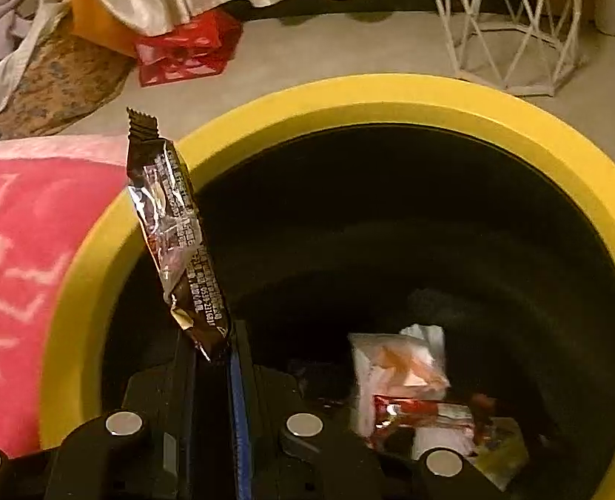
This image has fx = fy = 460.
From the viewpoint of this photo, the spot at pixel (577, 149) is 185 mm away.
The distance between the lens and the spot at pixel (239, 95) is 1220 mm.
The front-to-back separation from the spot at pixel (158, 160) back to the spot at pixel (353, 132) is 125 mm.
